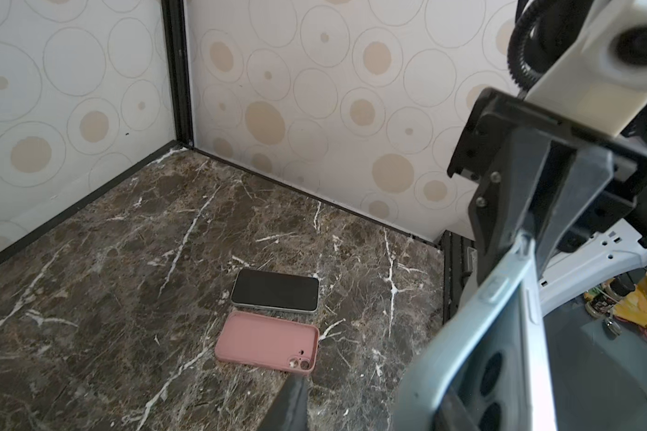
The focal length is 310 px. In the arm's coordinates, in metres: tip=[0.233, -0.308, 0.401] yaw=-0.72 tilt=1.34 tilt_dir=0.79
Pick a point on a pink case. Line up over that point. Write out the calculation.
Pink case: at (264, 342)
Where the gripper would land: below the picture
Offset right in the picture ≈ -0.061 m
Offset up in the picture ≈ 0.211 m
Picture right, in the arm's axes = (cos(yaw), sin(yaw)) = (cos(-0.72), sin(-0.72)) = (0.752, -0.659)
Picture up, in the arm's axes = (-sin(yaw), cos(yaw)) = (0.659, 0.752)
Move = offset right * picture right + offset up * picture up = -0.061 * (0.752, -0.659) + 0.211 * (0.659, 0.752) = (0.093, 0.199) m
Goal = tip + move = (0.233, -0.308) + (0.093, 0.199) = (0.326, -0.109) m
Length of the move = sqrt(0.093^2 + 0.199^2) = 0.220 m
Lined up before the move (within 0.02 m)? 0.220 >= 0.02, so no
